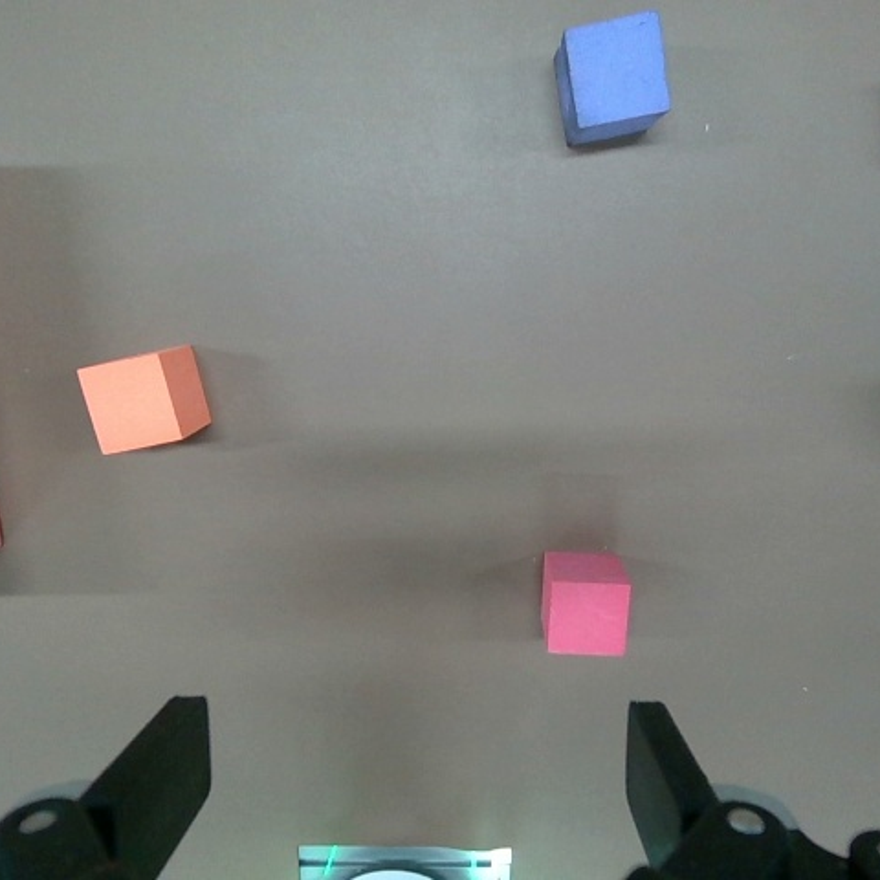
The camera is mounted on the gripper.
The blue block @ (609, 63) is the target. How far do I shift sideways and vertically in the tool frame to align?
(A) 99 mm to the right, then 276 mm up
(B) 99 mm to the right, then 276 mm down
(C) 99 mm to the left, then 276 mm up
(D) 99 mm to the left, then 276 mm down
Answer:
(A)
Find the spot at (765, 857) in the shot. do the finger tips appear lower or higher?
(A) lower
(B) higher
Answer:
(B)
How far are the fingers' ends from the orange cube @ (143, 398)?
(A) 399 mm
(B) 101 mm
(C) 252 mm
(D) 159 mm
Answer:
(A)
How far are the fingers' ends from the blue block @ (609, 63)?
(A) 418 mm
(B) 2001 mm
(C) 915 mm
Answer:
(A)
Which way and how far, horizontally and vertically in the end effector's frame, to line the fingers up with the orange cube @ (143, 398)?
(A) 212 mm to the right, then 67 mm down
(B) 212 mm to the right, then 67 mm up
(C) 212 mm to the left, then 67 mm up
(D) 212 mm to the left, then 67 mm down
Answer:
(C)
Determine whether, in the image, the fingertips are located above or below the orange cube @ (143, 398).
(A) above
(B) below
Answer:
(B)
